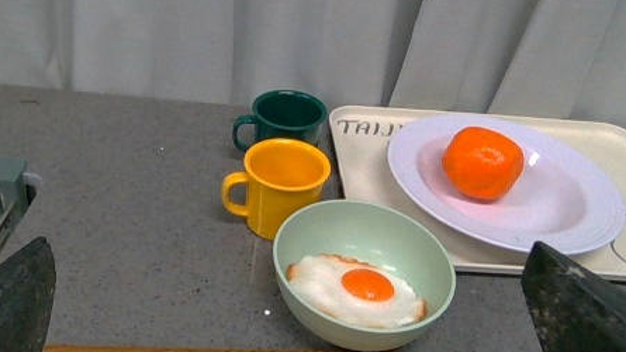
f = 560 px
Camera distance of the orange?
[A] 36in
[B] 7in
[C] 12in
[D] 21in
[D] 21in
Is the orange small enough across to fit a 6in opening?
[A] Yes
[B] No
[A] Yes
please estimate depth for the plate
[A] 43in
[B] 22in
[B] 22in
